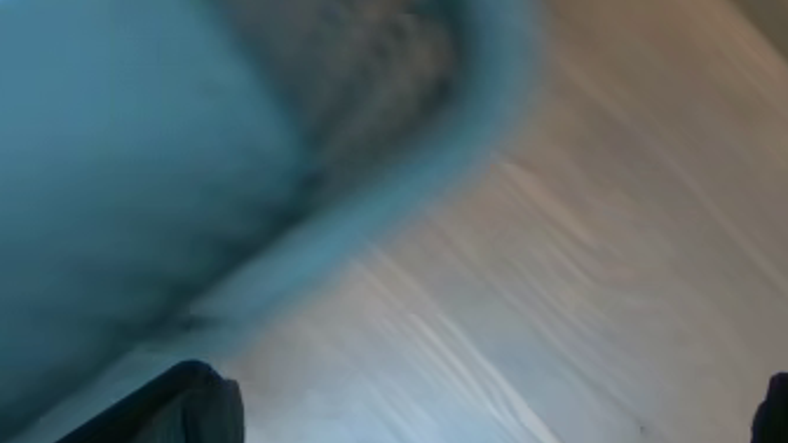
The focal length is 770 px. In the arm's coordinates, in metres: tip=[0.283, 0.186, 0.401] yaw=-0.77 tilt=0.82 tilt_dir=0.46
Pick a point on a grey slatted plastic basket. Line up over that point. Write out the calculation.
Grey slatted plastic basket: pixel (139, 45)
Going straight down, the gripper lands at: (256, 379)
Offset right in the image ≈ -0.091 m
Offset up in the image ≈ 0.194 m
Image right, in the arm's axes = (cos(yaw), sin(yaw)) = (cos(-0.77), sin(-0.77)) = (0.718, -0.696)
Image up, in the arm's axes = (-sin(yaw), cos(yaw)) = (0.696, 0.718)
Move = offset right * image right + offset up * image up = -0.091 * (0.718, -0.696) + 0.194 * (0.696, 0.718) = (0.070, 0.203) m
Goal = tip + move = (0.283, 0.186) + (0.070, 0.203) = (0.353, 0.389) m
Length of the move = sqrt(0.070^2 + 0.203^2) = 0.215 m
Lined up to begin with (within 0.02 m)? 0.215 >= 0.02, so no
